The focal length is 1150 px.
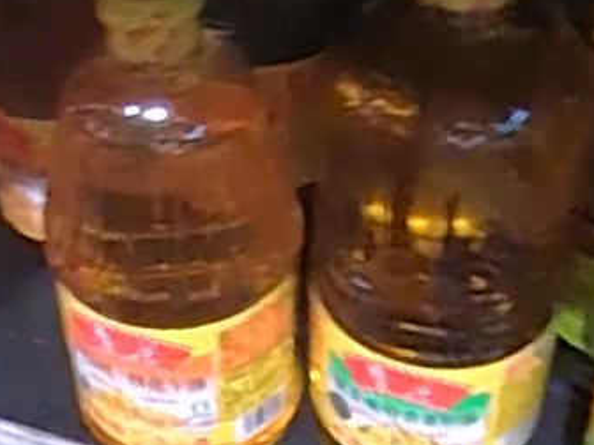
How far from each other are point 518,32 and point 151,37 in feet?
0.471

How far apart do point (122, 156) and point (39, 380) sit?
0.244 metres

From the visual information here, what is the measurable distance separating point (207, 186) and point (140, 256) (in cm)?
7.6

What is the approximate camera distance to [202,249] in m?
0.556

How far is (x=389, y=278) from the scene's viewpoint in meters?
0.500

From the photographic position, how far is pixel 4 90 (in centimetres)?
70.0

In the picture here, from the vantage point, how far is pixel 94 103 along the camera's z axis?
477 millimetres

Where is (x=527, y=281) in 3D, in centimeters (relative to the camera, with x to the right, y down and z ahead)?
(9.5, 2.5, 49.0)

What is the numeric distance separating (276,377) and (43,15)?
0.256 meters

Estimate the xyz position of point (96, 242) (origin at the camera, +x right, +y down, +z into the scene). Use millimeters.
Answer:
(-98, 10, 554)

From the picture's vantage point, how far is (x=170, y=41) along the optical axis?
0.440 m

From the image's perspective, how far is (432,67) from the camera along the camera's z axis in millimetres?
465

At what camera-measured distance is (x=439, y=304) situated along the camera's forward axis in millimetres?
494

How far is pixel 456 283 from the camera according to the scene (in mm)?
484

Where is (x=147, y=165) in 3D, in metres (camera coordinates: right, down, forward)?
(-0.065, -0.025, 0.500)

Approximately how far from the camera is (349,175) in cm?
48.3

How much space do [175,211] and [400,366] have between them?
12.2 cm

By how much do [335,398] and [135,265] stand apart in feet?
0.386
